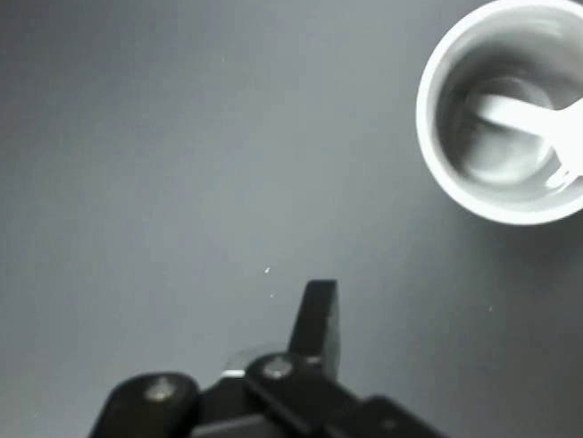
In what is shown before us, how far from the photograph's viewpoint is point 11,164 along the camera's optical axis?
436mm

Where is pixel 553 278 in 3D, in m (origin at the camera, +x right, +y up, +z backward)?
(0.152, -0.035, -0.363)

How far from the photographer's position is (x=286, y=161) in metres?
0.395

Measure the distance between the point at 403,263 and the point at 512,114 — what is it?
12.0 centimetres

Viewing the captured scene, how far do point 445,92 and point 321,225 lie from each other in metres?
0.126

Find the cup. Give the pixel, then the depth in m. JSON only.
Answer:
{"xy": [520, 214], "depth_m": 0.243}

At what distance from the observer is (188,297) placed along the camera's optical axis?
41.6 centimetres

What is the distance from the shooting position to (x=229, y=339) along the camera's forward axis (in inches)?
16.22

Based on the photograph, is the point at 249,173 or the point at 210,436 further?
the point at 249,173

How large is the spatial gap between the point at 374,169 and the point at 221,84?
0.340ft

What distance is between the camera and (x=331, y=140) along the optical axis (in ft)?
1.271

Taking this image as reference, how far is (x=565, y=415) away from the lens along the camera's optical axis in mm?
367

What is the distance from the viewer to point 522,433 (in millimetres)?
374

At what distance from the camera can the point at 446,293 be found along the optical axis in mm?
378

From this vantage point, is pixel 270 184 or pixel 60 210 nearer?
pixel 270 184

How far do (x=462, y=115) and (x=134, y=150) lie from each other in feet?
0.650

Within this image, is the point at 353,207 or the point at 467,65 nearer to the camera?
the point at 467,65

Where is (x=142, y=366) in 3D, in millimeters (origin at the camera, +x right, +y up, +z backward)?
(-91, -92, -427)
